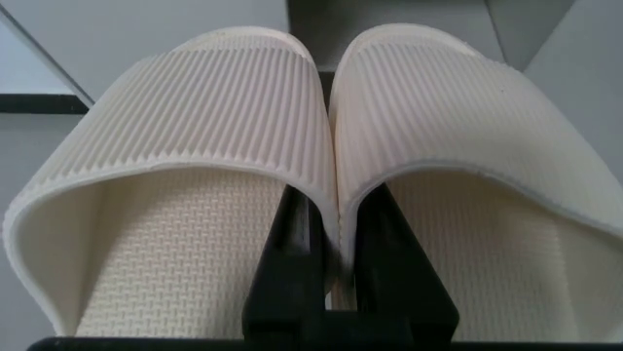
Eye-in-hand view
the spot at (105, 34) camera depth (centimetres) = 30.4
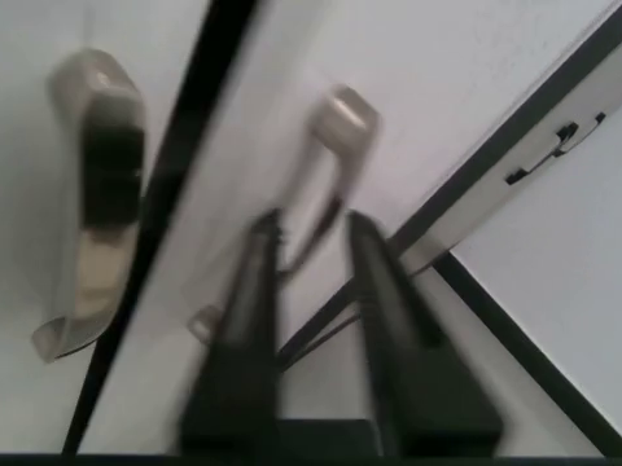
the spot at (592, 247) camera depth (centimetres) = 98.8
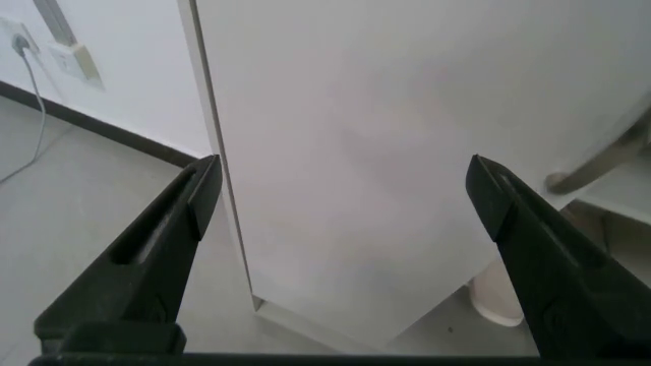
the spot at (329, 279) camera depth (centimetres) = 41.6
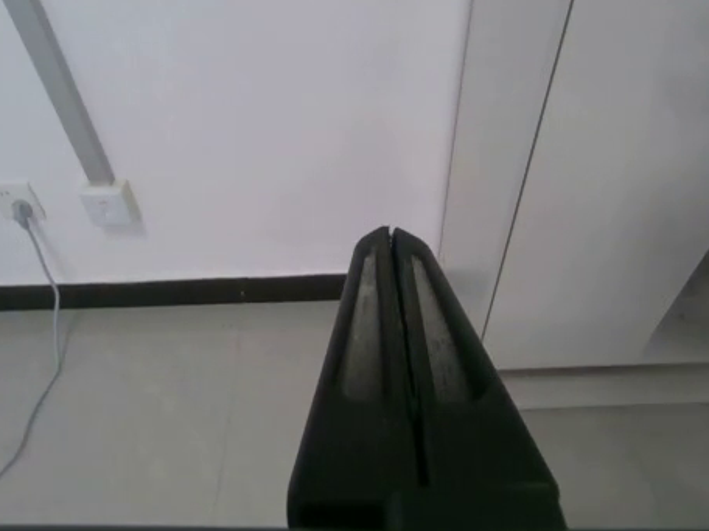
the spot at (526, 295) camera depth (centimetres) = 65.3
